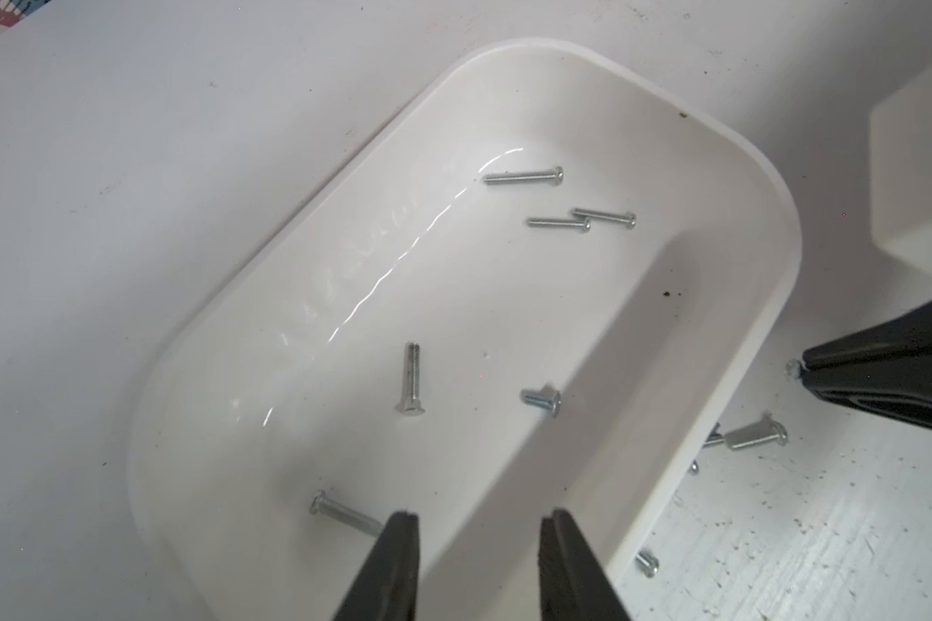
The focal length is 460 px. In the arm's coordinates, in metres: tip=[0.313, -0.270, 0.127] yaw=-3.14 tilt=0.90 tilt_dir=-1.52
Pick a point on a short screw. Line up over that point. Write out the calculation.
Short screw: at (553, 175)
Where the gripper would land: (498, 508)
Offset right in the picture: about 0.034 m
Offset up in the picture: about 0.160 m
Picture right, in the arm's axes = (cos(yaw), sin(yaw)) = (cos(-3.14), sin(-3.14)) = (-1.000, -0.002)
Picture up, in the arm's axes = (-sin(yaw), cos(yaw)) = (0.002, -1.000)
Move = offset right * picture right + offset up * picture up = 0.034 * (-1.000, -0.002) + 0.160 * (0.002, -1.000) = (-0.034, -0.160) m
Goal = tip + move = (0.313, -0.270) + (-0.034, -0.160) = (0.279, -0.430) m
Distance to move = sqrt((-0.034)^2 + (-0.160)^2) = 0.164 m
Lined up to begin with (within 0.02 m)? 0.164 >= 0.02, so no
